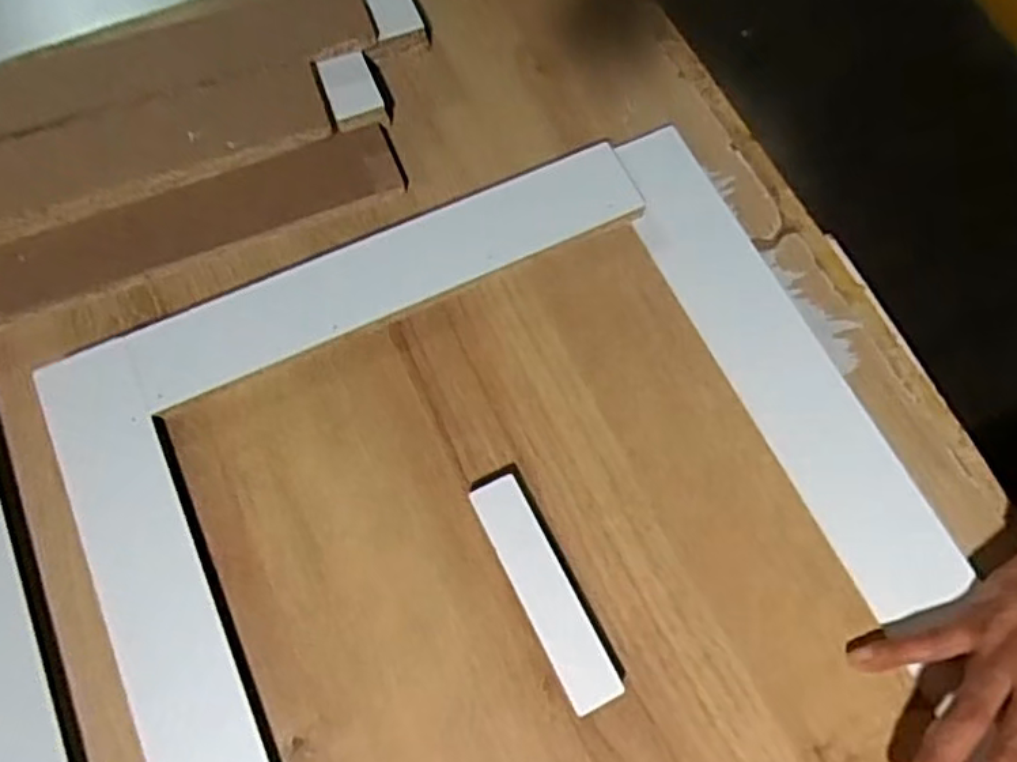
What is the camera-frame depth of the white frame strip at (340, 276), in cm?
44.3
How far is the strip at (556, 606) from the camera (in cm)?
38.6
